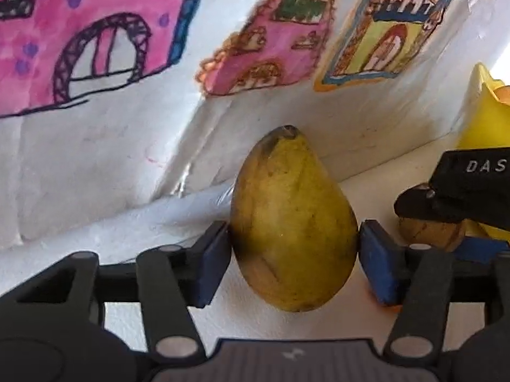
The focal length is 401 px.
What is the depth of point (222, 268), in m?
0.120
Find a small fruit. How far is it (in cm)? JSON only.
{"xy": [432, 233], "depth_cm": 22.7}
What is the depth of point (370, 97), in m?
0.199
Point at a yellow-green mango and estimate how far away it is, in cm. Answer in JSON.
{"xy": [293, 223], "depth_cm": 12.6}
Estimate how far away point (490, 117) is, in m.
0.281
